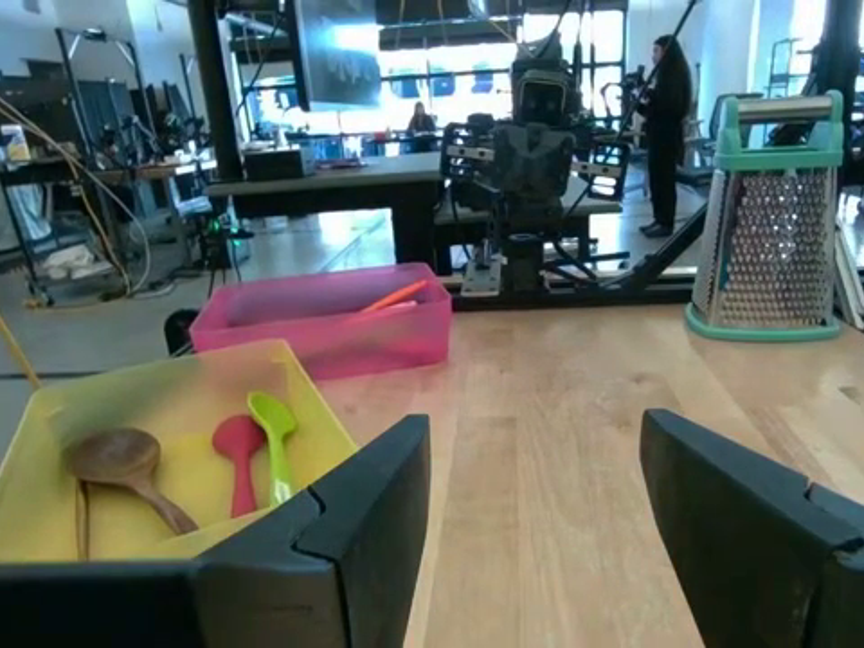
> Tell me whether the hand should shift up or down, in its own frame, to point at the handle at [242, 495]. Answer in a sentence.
In the gripper's own frame, the vertical direction toward the handle at [242, 495] is down.
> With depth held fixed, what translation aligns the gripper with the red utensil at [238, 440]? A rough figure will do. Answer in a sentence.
Relative to where the gripper currently aims, the red utensil at [238, 440] lies 0.20 m to the left and 0.19 m down.
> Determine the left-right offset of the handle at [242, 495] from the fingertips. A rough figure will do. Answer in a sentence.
Centering the tool tip on the handle at [242, 495] calls for a sideways translation of 0.17 m to the left.
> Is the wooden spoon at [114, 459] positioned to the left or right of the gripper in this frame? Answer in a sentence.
For alignment with the wooden spoon at [114, 459], the direction of travel is left.
